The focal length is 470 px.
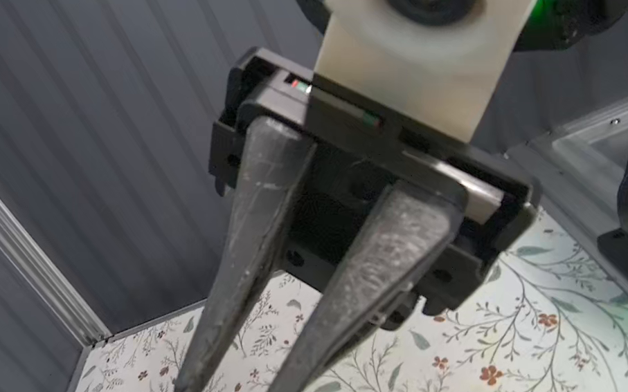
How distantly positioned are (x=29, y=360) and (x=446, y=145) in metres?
0.75

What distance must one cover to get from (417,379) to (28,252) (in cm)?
62.6

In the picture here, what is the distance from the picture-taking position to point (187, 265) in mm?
772

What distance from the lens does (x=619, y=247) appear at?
0.54 meters

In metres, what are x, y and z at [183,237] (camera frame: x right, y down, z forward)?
(-0.219, 0.065, 0.745)

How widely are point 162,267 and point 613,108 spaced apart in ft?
2.23

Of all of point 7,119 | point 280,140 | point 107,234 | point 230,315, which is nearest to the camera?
point 230,315

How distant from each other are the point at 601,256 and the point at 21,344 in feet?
2.52

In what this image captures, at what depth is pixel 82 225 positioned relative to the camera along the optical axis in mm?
715

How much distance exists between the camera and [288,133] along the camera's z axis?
0.469ft

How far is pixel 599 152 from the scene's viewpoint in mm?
671

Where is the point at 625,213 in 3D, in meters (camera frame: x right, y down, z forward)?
(0.232, 0.016, 0.425)

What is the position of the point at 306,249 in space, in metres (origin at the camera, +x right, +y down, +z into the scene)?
(-0.004, 0.019, 0.177)

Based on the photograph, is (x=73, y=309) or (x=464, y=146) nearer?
(x=464, y=146)

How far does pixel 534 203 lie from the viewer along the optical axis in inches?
5.95

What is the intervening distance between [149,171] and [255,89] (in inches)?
22.92

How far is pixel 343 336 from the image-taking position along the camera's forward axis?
0.412ft

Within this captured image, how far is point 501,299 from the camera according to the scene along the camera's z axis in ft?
1.78

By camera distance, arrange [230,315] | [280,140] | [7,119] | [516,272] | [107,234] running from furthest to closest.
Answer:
[107,234] → [7,119] → [516,272] → [280,140] → [230,315]

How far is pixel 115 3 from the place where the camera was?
572mm

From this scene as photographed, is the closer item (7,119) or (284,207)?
(284,207)

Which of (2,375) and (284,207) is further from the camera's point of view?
(2,375)

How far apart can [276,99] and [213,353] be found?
75 millimetres
